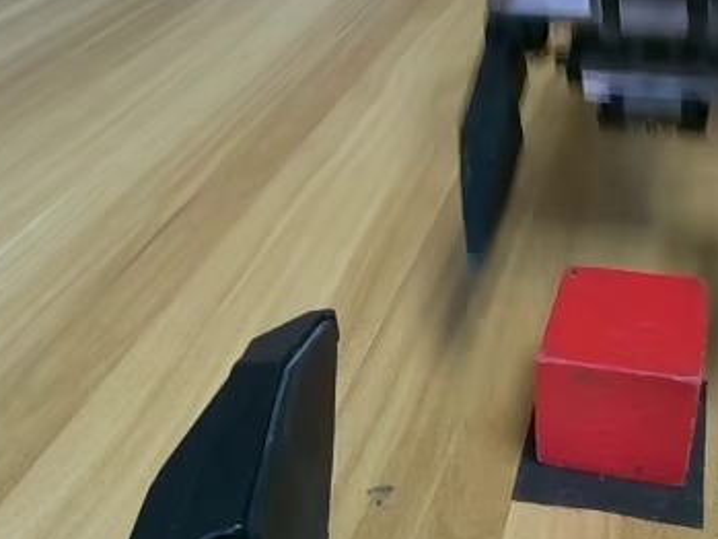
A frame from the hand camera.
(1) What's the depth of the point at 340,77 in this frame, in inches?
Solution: 17 in
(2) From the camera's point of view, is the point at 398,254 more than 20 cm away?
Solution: Yes
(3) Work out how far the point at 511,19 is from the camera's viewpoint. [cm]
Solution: 26 cm
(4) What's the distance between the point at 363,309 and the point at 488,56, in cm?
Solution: 10 cm
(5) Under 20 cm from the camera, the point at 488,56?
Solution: No
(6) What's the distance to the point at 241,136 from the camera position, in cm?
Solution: 40 cm
